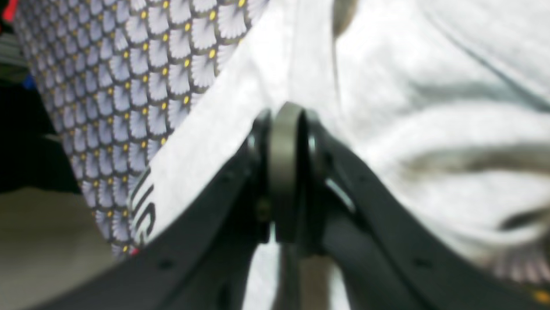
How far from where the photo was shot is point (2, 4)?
51.1 cm

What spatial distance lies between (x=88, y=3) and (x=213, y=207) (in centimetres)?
35.5

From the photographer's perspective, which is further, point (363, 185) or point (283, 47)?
point (283, 47)

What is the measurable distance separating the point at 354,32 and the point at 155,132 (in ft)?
0.597

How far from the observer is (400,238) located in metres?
0.063

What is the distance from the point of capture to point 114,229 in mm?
292

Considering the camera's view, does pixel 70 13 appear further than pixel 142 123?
Yes

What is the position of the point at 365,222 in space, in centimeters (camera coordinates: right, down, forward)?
(2.0, 1.5, 6.9)

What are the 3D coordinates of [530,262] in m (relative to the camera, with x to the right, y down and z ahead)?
(0.094, 0.039, 0.109)

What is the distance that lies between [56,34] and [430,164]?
17.41 inches

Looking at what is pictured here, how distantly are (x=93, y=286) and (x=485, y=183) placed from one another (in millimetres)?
128

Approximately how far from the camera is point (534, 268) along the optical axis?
0.109 meters

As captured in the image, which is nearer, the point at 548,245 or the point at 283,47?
the point at 548,245

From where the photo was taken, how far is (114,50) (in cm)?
30.4

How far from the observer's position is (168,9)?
252 millimetres

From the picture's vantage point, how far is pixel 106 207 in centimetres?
30.4

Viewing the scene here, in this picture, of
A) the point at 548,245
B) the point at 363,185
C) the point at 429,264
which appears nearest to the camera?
the point at 429,264

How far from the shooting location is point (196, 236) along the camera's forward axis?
0.216 feet

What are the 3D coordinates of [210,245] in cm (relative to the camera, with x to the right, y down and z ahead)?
(-1.3, 1.8, 6.4)

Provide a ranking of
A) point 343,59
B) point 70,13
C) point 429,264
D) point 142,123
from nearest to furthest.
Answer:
point 429,264
point 343,59
point 142,123
point 70,13

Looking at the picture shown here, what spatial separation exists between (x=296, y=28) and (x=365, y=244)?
0.404 feet

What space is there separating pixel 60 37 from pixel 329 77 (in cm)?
37.5

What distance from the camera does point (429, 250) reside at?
6.0 cm
